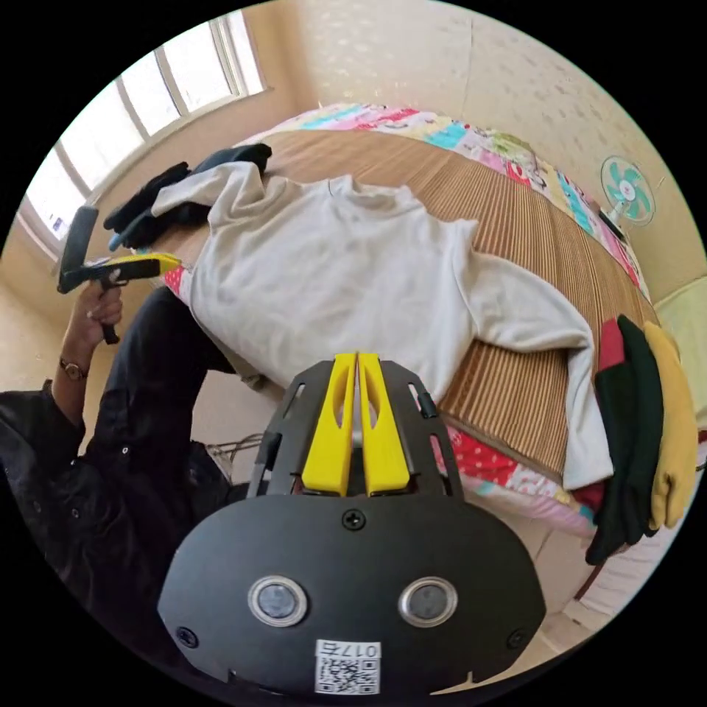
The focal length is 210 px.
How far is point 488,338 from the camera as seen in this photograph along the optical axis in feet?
0.827

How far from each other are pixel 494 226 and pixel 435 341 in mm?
360

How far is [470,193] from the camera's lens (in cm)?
38.6

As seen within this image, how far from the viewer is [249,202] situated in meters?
0.327

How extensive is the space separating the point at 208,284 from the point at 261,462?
0.392 meters

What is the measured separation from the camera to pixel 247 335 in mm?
299

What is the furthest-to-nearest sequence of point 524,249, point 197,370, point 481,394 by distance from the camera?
point 197,370 → point 524,249 → point 481,394

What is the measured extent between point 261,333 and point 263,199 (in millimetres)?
309

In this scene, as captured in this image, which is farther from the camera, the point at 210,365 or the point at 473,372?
the point at 210,365

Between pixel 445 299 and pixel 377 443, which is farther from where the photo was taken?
pixel 445 299

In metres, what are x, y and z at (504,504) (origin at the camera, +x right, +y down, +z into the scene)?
(0.235, 0.225, 0.221)

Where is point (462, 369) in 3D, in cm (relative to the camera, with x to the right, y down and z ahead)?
(14.5, 1.3, 25.3)

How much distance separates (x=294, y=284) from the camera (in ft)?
0.981

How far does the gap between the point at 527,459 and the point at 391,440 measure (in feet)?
0.951

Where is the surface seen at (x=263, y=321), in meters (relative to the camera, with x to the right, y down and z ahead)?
(-0.136, -0.058, 0.291)

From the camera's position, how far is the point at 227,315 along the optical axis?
30.6 cm

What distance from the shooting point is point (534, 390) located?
23.5 cm

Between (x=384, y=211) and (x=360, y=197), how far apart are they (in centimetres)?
5.6

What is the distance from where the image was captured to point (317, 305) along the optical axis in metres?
0.288

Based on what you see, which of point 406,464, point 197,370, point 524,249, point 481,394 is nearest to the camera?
point 406,464

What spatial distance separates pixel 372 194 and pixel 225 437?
1142mm

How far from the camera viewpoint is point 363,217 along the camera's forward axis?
1.110 feet

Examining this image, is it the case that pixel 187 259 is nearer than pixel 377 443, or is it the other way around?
pixel 377 443
